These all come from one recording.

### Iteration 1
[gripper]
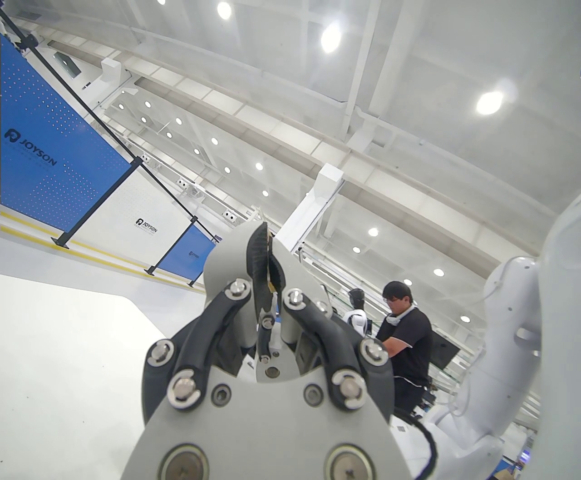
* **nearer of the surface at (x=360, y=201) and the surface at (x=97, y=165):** the surface at (x=97, y=165)
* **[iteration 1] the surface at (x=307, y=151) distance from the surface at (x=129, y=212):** 20 ft

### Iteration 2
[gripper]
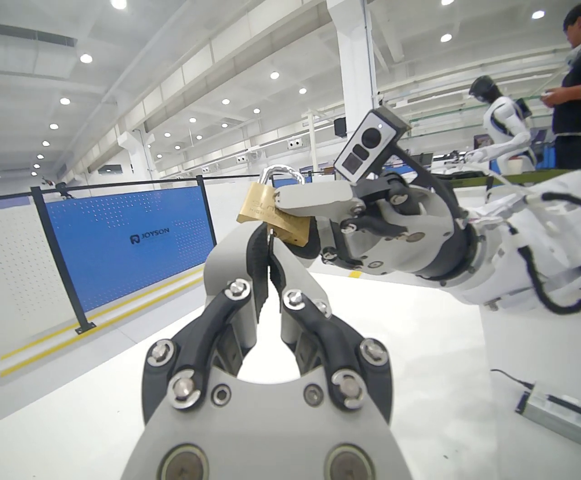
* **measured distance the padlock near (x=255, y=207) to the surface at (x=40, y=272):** 7 ft
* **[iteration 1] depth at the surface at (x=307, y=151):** 24 ft

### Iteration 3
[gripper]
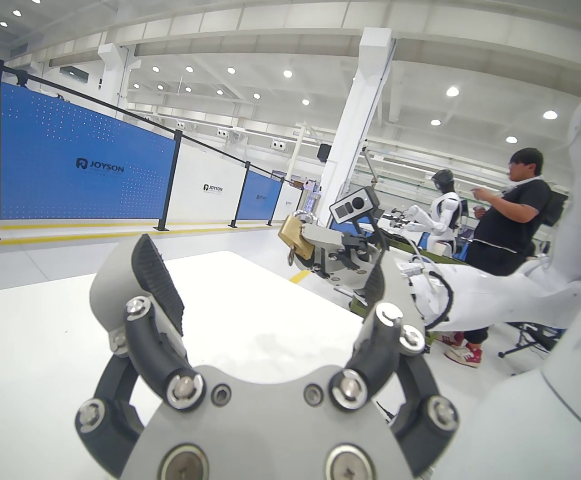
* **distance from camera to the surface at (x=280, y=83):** 23 ft
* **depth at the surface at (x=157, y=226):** 8 ft
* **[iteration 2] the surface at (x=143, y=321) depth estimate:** 6 ft
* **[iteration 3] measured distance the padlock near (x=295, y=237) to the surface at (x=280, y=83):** 28 ft
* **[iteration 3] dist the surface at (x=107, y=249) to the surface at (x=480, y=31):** 27 ft
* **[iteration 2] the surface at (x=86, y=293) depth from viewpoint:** 6 ft
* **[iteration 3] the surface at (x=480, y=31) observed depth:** 14 ft
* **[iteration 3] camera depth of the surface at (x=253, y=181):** 13 ft
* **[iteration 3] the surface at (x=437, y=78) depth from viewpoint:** 18 ft
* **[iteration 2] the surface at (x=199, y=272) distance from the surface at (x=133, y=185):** 4 ft
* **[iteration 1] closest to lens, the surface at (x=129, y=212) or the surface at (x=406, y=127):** the surface at (x=129, y=212)
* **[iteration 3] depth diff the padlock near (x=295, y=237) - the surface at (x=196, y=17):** -20 ft
